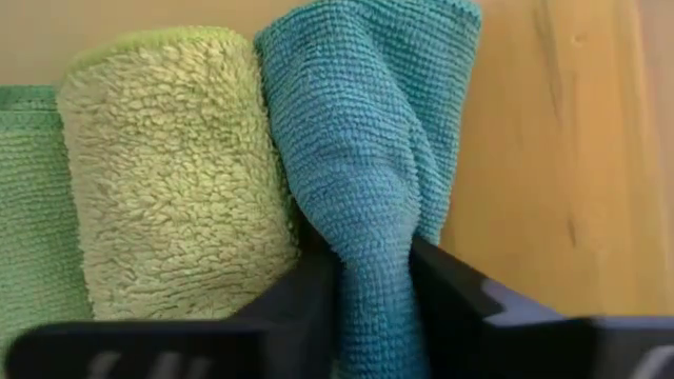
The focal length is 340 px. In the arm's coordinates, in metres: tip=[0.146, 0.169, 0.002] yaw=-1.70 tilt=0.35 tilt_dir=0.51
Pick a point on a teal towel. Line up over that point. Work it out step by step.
Teal towel: at (368, 167)
Spot straight below the gripper: (371, 248)
Gap right in the image ≈ 0.002 m
Gap up in the image ≈ 0.026 m
Image right, in the arm's axes = (cos(yaw), sin(yaw)) = (cos(-1.70), sin(-1.70)) = (-0.129, -0.992)
Image up, in the arm's axes = (-sin(yaw), cos(yaw)) = (0.992, -0.129)
Move = gap right × image right + gap up × image up = 0.002 × (-0.129, -0.992) + 0.026 × (0.992, -0.129) = (0.026, -0.005) m
New position = tip + move = (0.146, 0.169) + (0.026, -0.005) = (0.172, 0.164) m
Length of the move = √(0.026² + (-0.005)²) = 0.026 m
Lined up already (within 0.02 m)? 0.026 ≥ 0.02, so no
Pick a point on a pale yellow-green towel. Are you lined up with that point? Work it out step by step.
Pale yellow-green towel: at (173, 173)
Spot straight below the gripper: (371, 248)
Gap right in the image ≈ -0.049 m
Gap up in the image ≈ 0.025 m
Image right, in the arm's axes = (cos(yaw), sin(yaw)) = (cos(-1.70), sin(-1.70)) = (-0.129, -0.992)
Image up, in the arm's axes = (-sin(yaw), cos(yaw)) = (0.992, -0.129)
Move = gap right × image right + gap up × image up = -0.049 × (-0.129, -0.992) + 0.025 × (0.992, -0.129) = (0.031, 0.045) m
New position = tip + move = (0.146, 0.169) + (0.031, 0.045) = (0.177, 0.214) m
Length of the move = √(0.031² + 0.045²) = 0.055 m
Lined up (within 0.02 m)? 0.055 ≥ 0.02, so no
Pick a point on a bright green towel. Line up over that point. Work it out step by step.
Bright green towel: at (31, 200)
Spot straight below the gripper: (371, 248)
Gap right in the image ≈ -0.109 m
Gap up in the image ≈ 0.015 m
Image right, in the arm's axes = (cos(yaw), sin(yaw)) = (cos(-1.70), sin(-1.70)) = (-0.129, -0.992)
Image up, in the arm's axes = (-sin(yaw), cos(yaw)) = (0.992, -0.129)
Move = gap right × image right + gap up × image up = -0.109 × (-0.129, -0.992) + 0.015 × (0.992, -0.129) = (0.029, 0.106) m
New position = tip + move = (0.146, 0.169) + (0.029, 0.106) = (0.175, 0.275) m
Length of the move = √(0.029² + 0.106²) = 0.110 m
Lined up already (within 0.02 m)? 0.110 ≥ 0.02, so no
